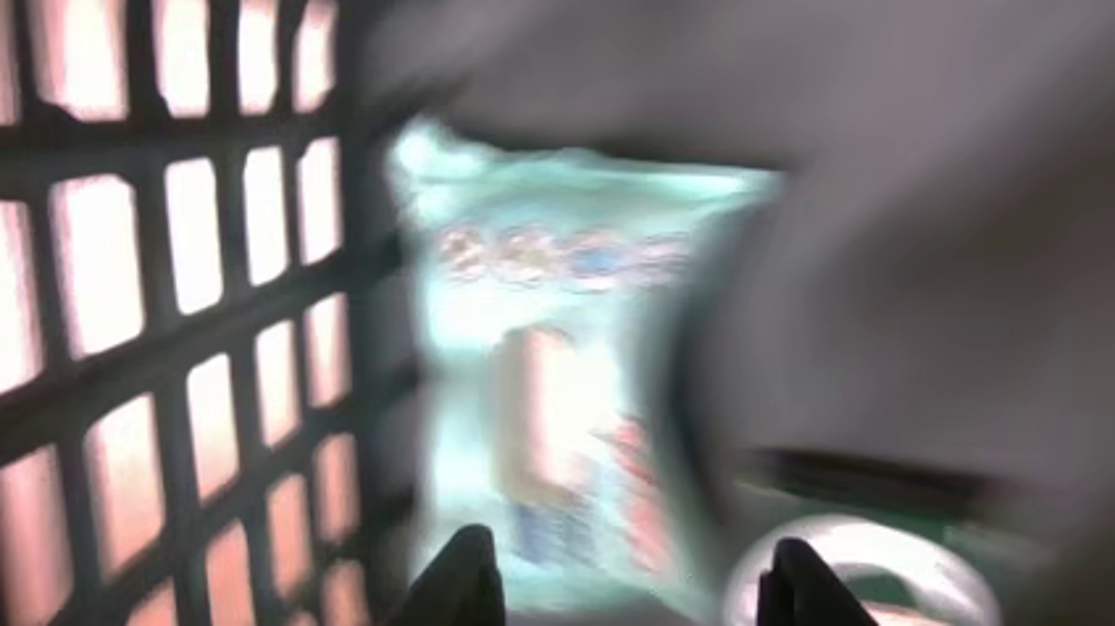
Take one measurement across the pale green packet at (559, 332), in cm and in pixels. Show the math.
Real size ≈ 11.6 cm
Edge pixels: (522, 607), (584, 151)
Size in pixels = sqrt((584 - 522)^2 + (607 - 151)^2) = 460 px
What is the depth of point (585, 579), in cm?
21.1
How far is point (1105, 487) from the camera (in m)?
0.241
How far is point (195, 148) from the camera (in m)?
0.148
